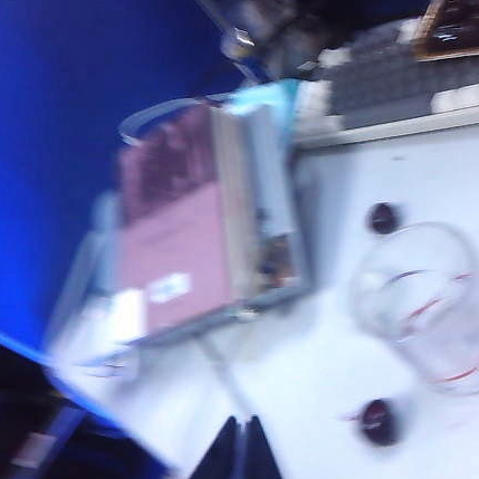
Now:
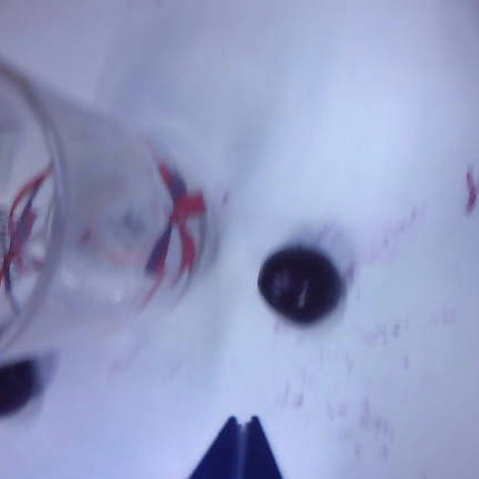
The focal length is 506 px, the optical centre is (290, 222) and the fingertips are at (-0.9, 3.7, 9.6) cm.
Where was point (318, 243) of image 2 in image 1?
out of view
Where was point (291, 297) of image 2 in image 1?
out of view
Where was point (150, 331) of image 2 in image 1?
[477, 405]
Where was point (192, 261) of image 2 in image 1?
out of view
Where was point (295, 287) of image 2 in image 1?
out of view
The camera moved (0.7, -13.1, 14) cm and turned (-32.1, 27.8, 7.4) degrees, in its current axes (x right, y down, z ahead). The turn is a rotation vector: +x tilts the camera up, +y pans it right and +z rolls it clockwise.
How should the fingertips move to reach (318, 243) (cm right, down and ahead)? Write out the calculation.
In image 1: out of view, so can't triangulate
Depth by eye ~ 19.2 cm
Right of the camera = (x - centre x) * depth / focal length = (318 - 290) * 19.2 / 506 = 1.1 cm
Down from the camera = (y - centre y) * depth / focal length = (243 - 222) * 19.2 / 506 = 0.8 cm
From the fingertips = (right, down, depth) - fingertips = (1.1, 0.8, 19.2) - (-0.9, 3.7, 9.6) = (2.0, -2.9, 9.6) cm
Between the fingers? no
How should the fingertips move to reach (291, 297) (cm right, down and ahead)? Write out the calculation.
In image 1: out of view, so can't triangulate
Depth by eye ~ 17.0 cm
Right of the camera = (x - centre x) * depth / focal length = (291 - 290) * 17.0 / 506 = 0.0 cm
Down from the camera = (y - centre y) * depth / focal length = (297 - 222) * 17.0 / 506 = 2.5 cm
From the fingertips = (right, down, depth) - fingertips = (0.0, 2.5, 17.0) - (-0.9, 3.7, 9.6) = (0.9, -1.2, 7.4) cm
Between the fingers? no
